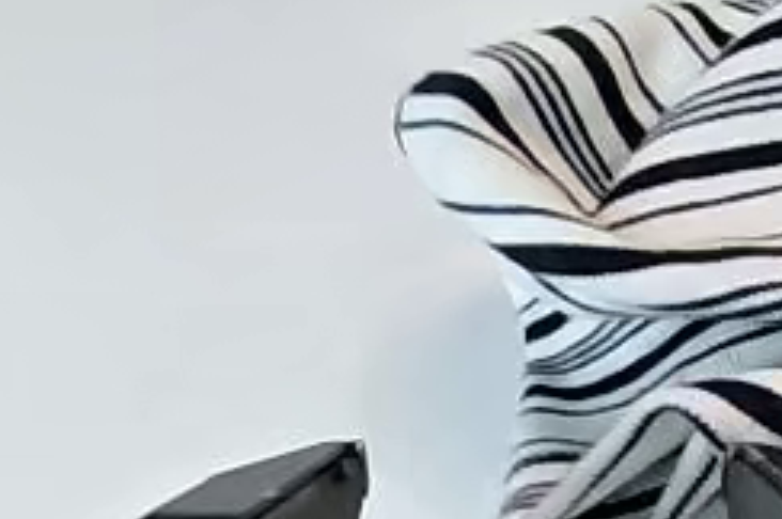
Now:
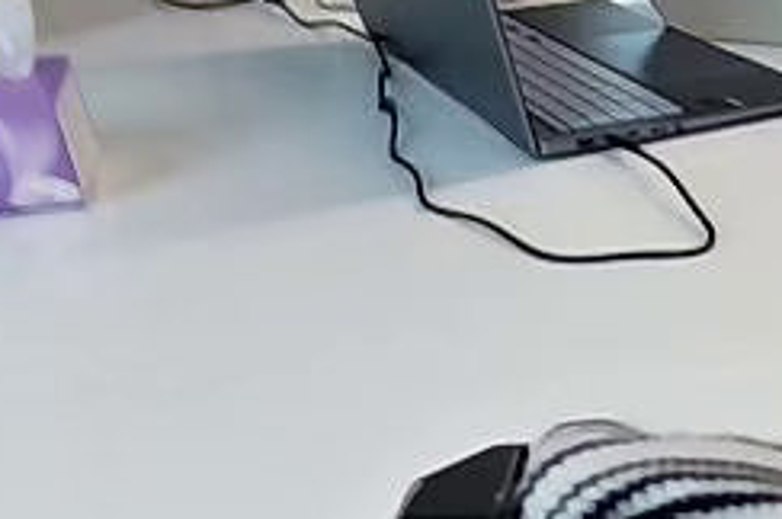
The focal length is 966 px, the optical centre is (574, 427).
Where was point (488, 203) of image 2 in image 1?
out of view
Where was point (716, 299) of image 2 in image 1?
out of view
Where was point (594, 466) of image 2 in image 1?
moved
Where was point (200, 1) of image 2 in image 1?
out of view
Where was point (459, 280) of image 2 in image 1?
out of view
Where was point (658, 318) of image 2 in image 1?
out of view
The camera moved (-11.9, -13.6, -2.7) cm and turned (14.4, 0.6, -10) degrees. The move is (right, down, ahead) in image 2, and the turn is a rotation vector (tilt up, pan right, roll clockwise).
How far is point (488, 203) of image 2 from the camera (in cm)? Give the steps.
In image 1: out of view, so can't triangulate
Depth by eye: about 60.3 cm
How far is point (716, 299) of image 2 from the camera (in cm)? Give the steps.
In image 1: out of view, so can't triangulate
Depth by eye: about 51.2 cm
